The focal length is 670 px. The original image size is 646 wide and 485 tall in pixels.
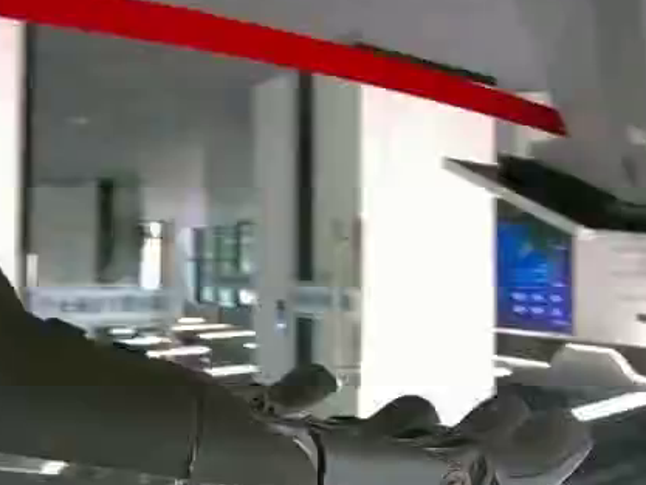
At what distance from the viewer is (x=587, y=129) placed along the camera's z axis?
109.2 cm

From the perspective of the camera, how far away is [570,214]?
95.4cm

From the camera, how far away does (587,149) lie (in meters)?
1.09

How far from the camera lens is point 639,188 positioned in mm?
1074

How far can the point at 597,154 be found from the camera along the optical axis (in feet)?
3.53
